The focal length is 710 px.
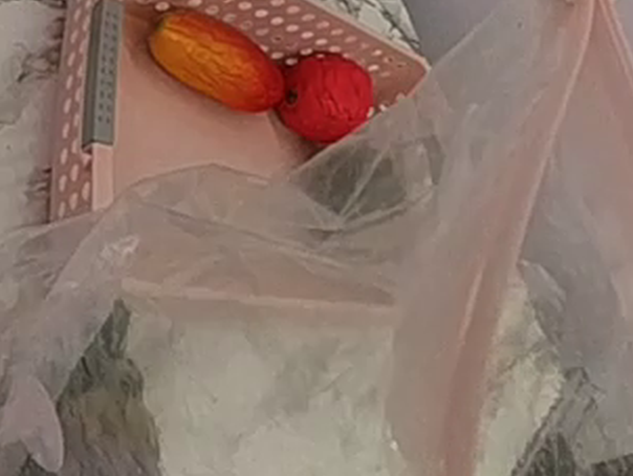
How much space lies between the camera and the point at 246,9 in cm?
45.1

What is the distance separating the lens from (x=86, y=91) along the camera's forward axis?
0.324 meters

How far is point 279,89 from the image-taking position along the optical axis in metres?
0.478

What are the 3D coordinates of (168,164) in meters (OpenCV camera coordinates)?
(-0.093, -0.045, 0.437)

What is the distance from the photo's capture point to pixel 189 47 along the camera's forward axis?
16.58 inches

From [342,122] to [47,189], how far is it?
21.8 centimetres

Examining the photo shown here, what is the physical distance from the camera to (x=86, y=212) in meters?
0.317

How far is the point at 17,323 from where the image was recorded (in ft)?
0.974

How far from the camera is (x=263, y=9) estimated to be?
0.454 m

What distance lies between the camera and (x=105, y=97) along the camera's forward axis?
320mm

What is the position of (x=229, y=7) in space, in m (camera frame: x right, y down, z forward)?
(-0.061, -0.149, 0.449)

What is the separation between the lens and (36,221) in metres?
0.366

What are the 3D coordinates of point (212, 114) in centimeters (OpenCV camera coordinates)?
(-7.2, -8.3, 47.6)
